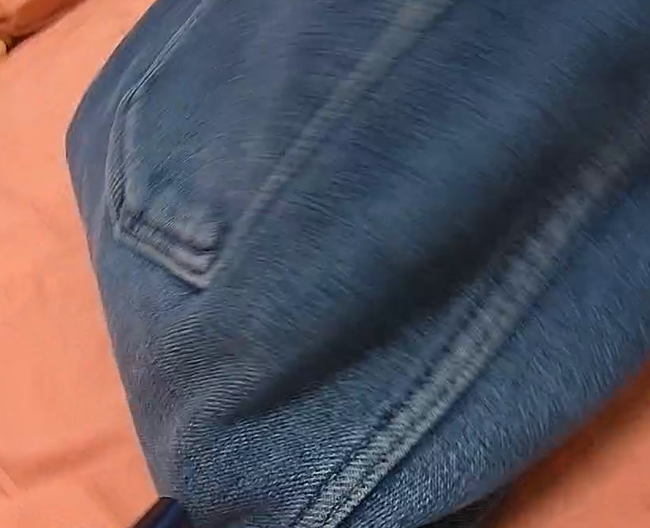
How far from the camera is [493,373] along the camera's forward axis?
0.378 feet

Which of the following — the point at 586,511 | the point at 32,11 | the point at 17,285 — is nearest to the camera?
the point at 586,511

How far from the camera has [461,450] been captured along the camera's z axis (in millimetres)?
113

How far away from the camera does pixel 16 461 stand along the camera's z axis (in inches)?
9.37

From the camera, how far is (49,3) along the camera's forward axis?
2.363 ft

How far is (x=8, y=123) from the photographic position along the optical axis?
0.581 m

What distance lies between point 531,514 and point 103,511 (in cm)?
16.2

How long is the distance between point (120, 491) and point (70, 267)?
0.168 m

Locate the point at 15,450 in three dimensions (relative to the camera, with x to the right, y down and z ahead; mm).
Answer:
(-148, 86, 243)

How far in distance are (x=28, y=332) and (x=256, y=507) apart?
0.244 metres

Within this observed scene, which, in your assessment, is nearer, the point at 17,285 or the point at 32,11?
the point at 17,285

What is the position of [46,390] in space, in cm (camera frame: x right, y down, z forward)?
(-13.9, 6.0, 26.5)

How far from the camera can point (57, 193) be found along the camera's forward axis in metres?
0.414

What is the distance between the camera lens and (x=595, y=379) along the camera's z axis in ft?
0.376

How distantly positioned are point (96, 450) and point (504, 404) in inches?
7.32

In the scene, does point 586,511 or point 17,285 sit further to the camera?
point 17,285

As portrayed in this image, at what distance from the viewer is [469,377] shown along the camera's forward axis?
4.54 inches
